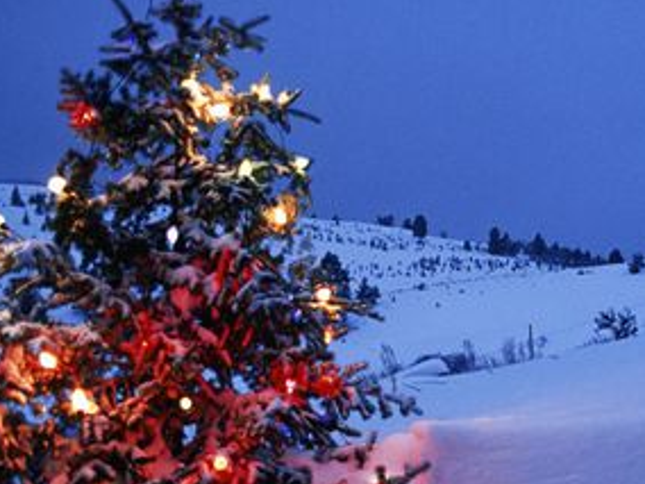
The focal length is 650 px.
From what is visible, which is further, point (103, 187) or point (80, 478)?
point (103, 187)

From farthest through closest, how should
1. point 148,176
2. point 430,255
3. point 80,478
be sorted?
1. point 430,255
2. point 148,176
3. point 80,478

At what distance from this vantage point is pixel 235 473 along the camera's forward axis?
323 centimetres

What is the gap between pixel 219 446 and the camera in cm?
340

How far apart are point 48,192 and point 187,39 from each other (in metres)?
1.15

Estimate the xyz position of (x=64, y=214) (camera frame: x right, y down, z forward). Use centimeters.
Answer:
(-134, -13, 376)

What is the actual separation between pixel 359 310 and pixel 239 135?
1236 millimetres

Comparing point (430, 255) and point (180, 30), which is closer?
point (180, 30)

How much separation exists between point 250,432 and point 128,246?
51.1 inches

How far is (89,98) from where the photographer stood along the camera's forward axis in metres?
3.69

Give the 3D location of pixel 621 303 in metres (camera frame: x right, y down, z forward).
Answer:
(11.04, 2.24, 22.58)

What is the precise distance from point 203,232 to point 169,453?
121 centimetres

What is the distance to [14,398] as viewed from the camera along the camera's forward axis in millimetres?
3161

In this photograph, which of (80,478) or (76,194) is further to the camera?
(76,194)

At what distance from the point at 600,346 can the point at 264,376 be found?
563 centimetres

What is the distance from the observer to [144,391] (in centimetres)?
346

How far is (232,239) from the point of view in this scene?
3.55m

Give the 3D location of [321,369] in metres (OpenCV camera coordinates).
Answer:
(0.00, 0.71, 3.58)

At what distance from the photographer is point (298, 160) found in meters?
4.03

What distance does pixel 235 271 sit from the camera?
3542 mm

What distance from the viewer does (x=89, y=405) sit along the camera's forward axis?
3.36 metres

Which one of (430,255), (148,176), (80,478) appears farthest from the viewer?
(430,255)

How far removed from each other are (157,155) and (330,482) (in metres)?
2.16
